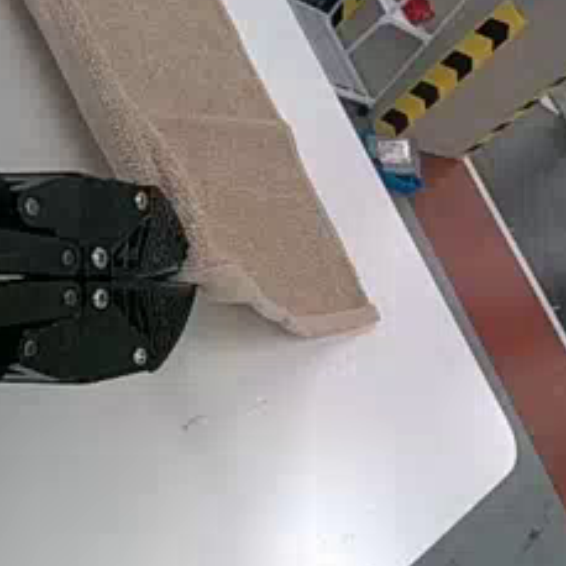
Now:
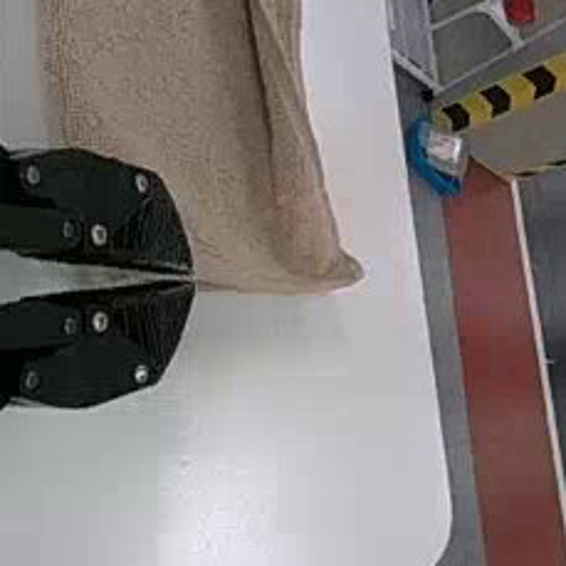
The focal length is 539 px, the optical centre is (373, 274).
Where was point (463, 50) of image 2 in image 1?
[382, 61]
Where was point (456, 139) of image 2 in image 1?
[402, 141]
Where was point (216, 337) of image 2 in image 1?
[324, 356]
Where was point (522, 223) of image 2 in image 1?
[487, 193]
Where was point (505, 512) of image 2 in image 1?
[564, 455]
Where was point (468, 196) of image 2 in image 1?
[429, 186]
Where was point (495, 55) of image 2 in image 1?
[411, 55]
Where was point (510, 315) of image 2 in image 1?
[505, 278]
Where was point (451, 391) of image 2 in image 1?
[477, 364]
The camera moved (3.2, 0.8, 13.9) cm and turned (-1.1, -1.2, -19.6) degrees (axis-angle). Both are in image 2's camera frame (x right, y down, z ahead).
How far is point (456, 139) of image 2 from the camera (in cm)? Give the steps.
In image 1: (402, 141)
Lens distortion: small
Corrected for the turn = (402, 141) rotated by (1.1, 1.2, 19.6) degrees = (458, 149)
Shift in y = 149 - 139 = 10 px
Pixels from centre = 149 - 274 = -125 px
Depth = (focal length * move down - pixels from centre * move ahead) / shift = (539 * 0.8 - (-125) * 13.9) / 10 = (431.2 - (-1737.5)) / 10 = 2168.7 / 10 = 216.9 cm
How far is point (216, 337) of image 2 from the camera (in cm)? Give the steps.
In image 1: (324, 356)
Lens distortion: small
Corrected for the turn = (324, 356) rotated by (1.1, 1.2, 19.6) degrees = (312, 326)
Shift in x = 312 - 216 = 96 px
Pixels from centre = 312 - 373 = -61 px
Depth = (focal length * move right - pixels from centre * move ahead) / shift = (539 * 3.2 - (-61) * 13.9) / 96 = (1724.8 - (-847.9)) / 96 = 2572.7 / 96 = 26.8 cm
